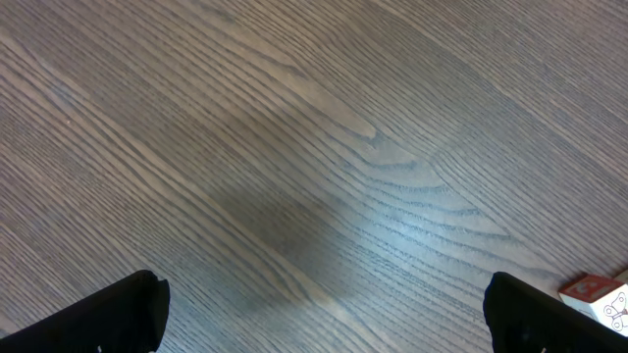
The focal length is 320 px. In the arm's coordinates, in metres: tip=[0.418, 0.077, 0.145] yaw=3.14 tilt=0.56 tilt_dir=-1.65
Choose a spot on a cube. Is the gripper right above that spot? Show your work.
Cube: pixel (594, 295)
Spot straight below the gripper: (304, 240)
Error right in the image ≈ 0.205 m
Error up in the image ≈ -0.036 m
Image right, in the arm's axes = (cos(yaw), sin(yaw)) = (cos(3.14), sin(3.14)) = (-1.000, 0.002)
Image up, in the arm's axes = (-sin(yaw), cos(yaw)) = (-0.002, -1.000)
Move = error right × image right + error up × image up = 0.205 × (-1.000, 0.002) + (-0.036) × (-0.002, -1.000) = (-0.205, 0.036) m
Target = tip + move = (0.418, 0.077) + (-0.205, 0.036) = (0.213, 0.113) m
Distance to move = √((-0.205)² + 0.036²) = 0.208 m
Lined up (within 0.02 m)? 0.208 ≥ 0.02, so no
